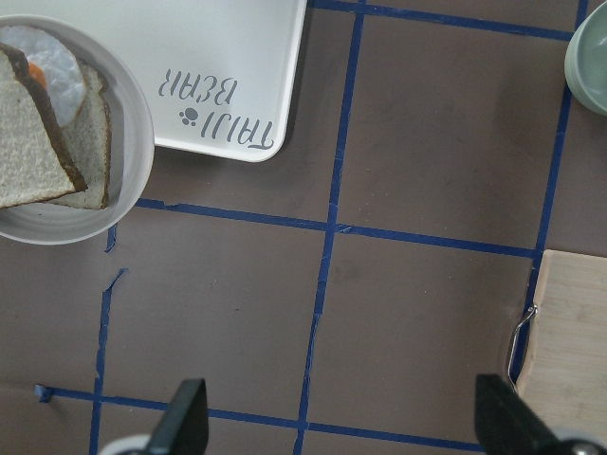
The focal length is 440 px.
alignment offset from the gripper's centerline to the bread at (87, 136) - 0.189 meters to the left, 0.111 meters up
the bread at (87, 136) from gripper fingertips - 0.301 meters
